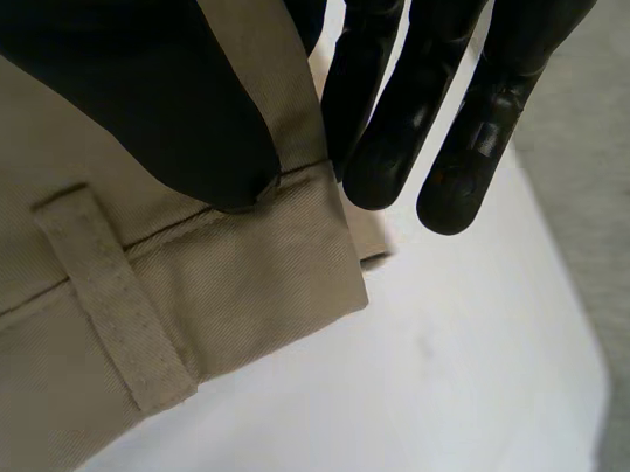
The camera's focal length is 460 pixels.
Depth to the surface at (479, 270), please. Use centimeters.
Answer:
43.8
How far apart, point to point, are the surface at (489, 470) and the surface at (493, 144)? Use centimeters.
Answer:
32.5
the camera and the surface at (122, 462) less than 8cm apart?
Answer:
Nope.
